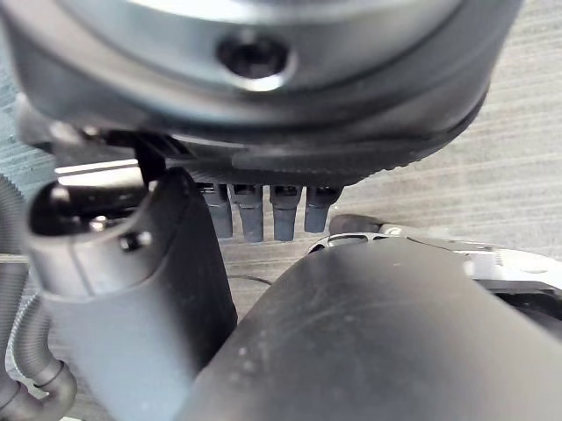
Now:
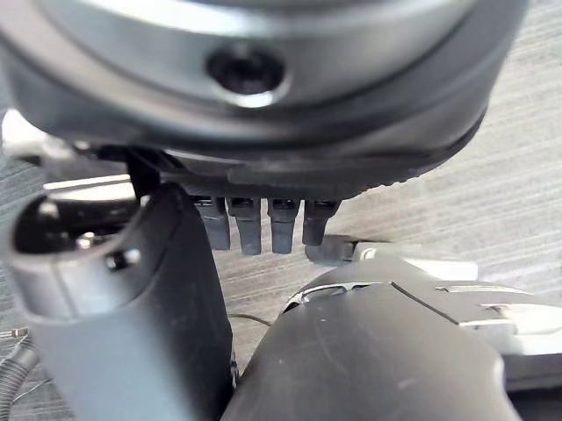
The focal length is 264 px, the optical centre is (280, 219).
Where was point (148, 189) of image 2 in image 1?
on the gripper
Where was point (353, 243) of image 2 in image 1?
[378, 225]
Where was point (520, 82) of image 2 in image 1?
out of view
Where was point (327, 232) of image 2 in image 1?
[352, 213]
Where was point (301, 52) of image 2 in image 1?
moved
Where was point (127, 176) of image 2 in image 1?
moved
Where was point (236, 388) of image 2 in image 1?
on the gripper
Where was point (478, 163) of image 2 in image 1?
[527, 160]
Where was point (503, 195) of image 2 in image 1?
[547, 197]
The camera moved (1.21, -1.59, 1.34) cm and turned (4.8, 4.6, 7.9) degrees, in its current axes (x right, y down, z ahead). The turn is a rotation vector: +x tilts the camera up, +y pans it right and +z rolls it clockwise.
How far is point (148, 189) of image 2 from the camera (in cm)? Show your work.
Same point in image 1: it moves with the camera, so can't triangulate
Depth ≈ 6.3 cm
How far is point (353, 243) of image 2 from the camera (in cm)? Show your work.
Same point in image 1: (378, 225)
Lens distortion: small
With the camera's turn undone = (378, 225) rotated by (-4.8, -4.6, -7.9) degrees = (356, 235)
Disparity in y = 235 - 243 = -8 px, too small to triangulate
Depth ≈ 56.3 cm
